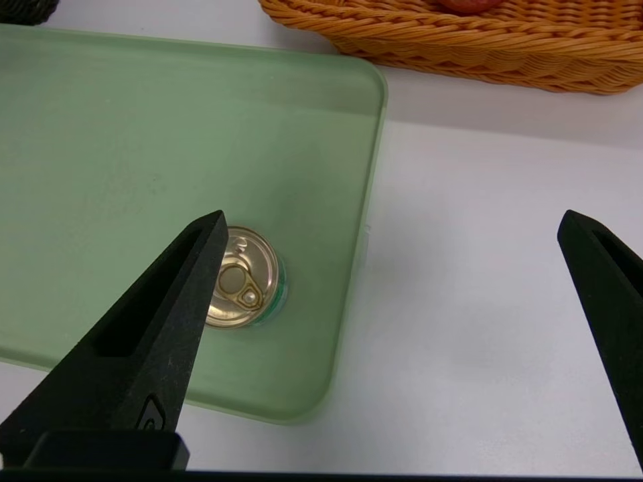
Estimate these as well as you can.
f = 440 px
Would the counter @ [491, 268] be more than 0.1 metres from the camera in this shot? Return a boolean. True
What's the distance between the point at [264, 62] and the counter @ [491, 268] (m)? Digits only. 0.241
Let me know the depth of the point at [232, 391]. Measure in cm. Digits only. 29.5
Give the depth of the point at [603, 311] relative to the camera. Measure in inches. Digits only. 3.6
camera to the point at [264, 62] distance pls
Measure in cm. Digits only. 35.8
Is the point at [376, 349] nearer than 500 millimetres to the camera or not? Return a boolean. True
